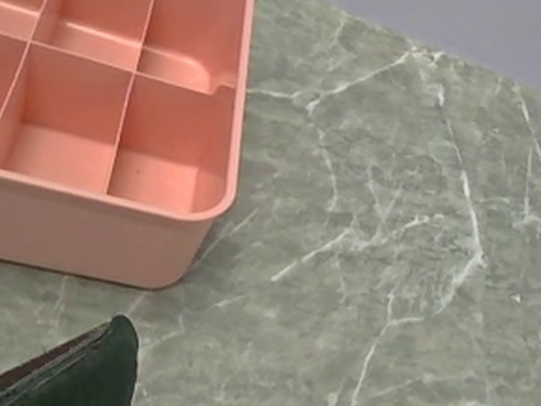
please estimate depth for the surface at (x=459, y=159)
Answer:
The surface at (x=459, y=159) sits about 24.6 in away.
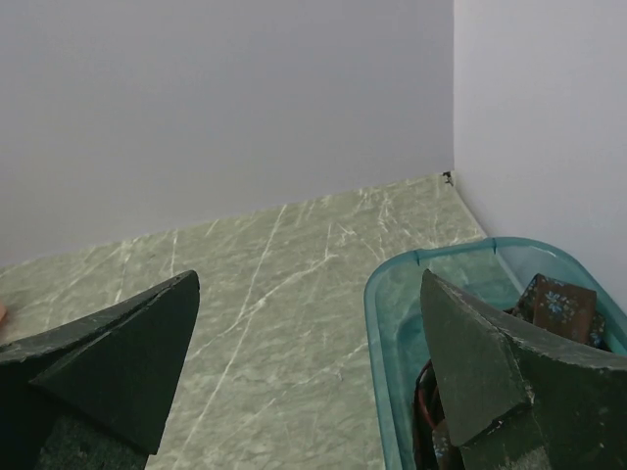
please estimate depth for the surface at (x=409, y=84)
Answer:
The surface at (x=409, y=84) sits about 27.5 in away.
